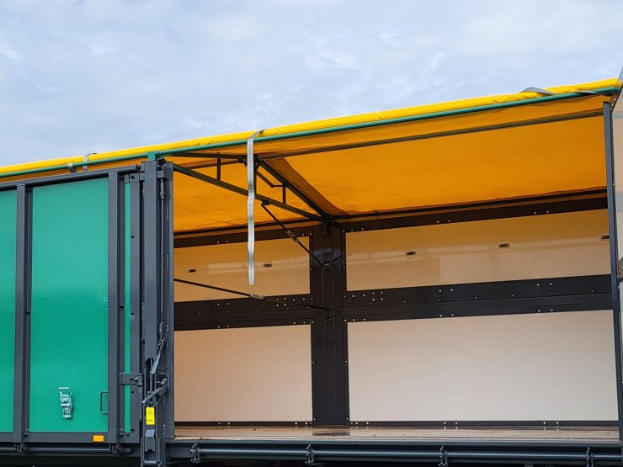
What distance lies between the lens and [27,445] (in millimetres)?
6078

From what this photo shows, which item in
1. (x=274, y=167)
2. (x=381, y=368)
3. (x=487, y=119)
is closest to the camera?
(x=487, y=119)

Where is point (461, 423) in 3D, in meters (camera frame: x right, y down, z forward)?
(1.24, 1.58, 7.87)

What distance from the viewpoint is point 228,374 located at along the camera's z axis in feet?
29.1

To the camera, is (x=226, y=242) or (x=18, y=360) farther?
(x=226, y=242)

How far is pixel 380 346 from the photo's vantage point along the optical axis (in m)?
8.31

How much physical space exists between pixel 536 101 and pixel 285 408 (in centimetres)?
422

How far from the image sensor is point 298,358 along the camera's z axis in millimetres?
8588

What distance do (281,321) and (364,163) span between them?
244 centimetres

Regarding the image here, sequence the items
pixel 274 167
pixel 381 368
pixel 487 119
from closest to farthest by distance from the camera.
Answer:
1. pixel 487 119
2. pixel 274 167
3. pixel 381 368

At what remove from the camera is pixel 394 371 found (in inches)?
323

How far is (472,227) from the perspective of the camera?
27.0 ft

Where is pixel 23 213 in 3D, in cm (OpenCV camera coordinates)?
(-191, -13, 630)

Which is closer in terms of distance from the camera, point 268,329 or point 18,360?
point 18,360

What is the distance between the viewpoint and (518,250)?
26.4 feet

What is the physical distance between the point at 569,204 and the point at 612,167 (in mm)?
2391

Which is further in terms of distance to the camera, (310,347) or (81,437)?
(310,347)

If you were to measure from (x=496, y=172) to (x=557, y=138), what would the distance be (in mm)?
905

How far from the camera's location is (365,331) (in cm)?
838

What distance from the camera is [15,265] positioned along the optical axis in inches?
248

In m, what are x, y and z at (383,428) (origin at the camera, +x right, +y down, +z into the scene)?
(0.60, 1.63, 7.92)

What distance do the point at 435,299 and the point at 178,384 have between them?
2666 millimetres

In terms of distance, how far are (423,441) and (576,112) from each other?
210 centimetres
